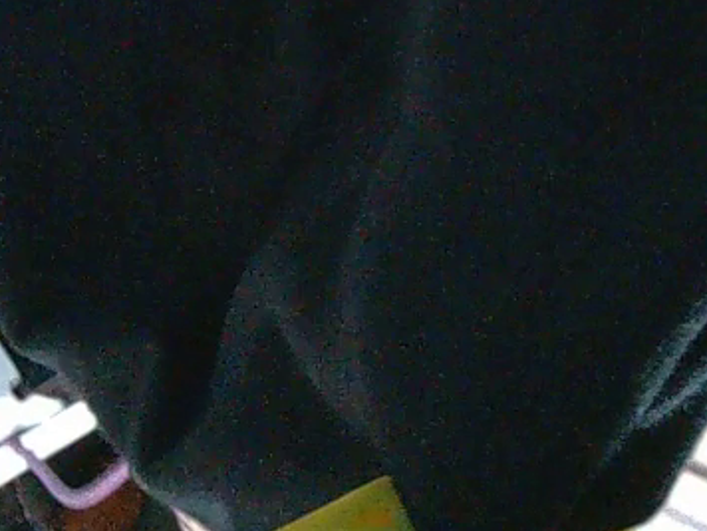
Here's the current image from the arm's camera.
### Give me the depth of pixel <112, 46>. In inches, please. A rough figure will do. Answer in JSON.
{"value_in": 7}

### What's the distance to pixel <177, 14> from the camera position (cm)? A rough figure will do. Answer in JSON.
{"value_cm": 18}

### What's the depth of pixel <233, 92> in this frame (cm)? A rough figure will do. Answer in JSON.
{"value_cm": 18}

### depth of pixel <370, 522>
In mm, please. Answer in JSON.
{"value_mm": 80}

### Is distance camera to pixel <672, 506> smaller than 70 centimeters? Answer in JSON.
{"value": true}

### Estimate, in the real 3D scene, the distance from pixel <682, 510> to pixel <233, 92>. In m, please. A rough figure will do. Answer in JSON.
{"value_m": 0.27}

